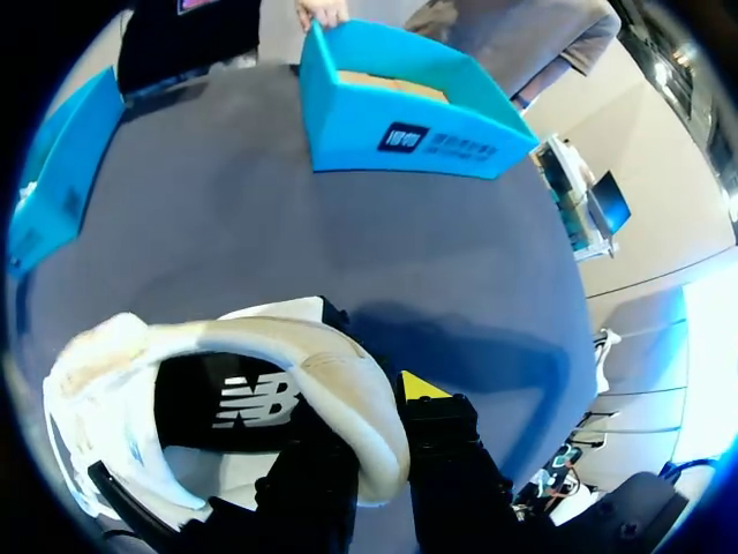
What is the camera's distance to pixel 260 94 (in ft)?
0.932

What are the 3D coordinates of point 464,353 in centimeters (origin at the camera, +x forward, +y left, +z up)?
(31.4, -10.9, -9.7)

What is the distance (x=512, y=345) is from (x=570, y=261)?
37.9 centimetres

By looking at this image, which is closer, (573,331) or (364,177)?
(364,177)

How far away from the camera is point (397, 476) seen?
0.061 m

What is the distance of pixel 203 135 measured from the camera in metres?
0.234

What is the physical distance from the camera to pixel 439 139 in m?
0.282

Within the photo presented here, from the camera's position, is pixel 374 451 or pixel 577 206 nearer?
pixel 374 451

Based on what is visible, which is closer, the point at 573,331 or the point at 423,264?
the point at 423,264

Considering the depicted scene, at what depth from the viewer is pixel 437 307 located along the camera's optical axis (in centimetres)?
31.4

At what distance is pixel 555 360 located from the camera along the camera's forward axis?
40.4 cm

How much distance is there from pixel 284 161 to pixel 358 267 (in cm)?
17.9

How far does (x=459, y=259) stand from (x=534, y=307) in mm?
201

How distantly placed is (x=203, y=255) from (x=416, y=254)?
0.267 meters

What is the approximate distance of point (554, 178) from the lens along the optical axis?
1.143 meters

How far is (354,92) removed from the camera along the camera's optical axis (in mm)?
177

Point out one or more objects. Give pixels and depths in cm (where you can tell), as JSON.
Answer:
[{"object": "sneaker", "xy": [173, 368]}, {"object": "shoebox", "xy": [404, 109], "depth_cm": 21.4}]

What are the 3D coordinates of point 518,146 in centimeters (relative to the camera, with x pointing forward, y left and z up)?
(32.0, -22.7, 23.5)
